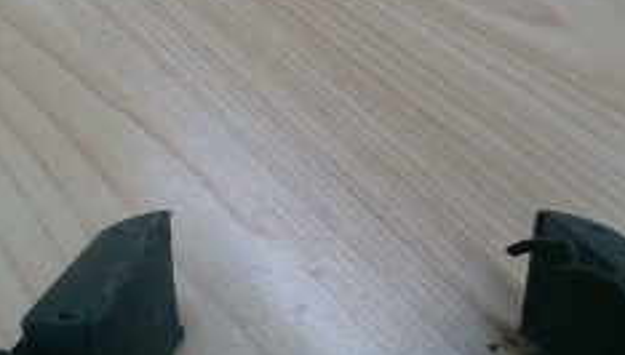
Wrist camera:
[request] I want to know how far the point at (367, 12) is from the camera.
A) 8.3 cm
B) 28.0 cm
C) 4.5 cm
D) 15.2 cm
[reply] D)
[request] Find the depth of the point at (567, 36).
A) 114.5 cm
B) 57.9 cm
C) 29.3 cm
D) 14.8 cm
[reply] D)
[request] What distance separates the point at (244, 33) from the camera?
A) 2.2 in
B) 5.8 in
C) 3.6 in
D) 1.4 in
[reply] B)
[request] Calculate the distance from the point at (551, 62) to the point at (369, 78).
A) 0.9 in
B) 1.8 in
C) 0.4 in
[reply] B)
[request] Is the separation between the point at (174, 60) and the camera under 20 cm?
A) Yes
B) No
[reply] A)
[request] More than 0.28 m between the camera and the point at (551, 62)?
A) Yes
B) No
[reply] B)
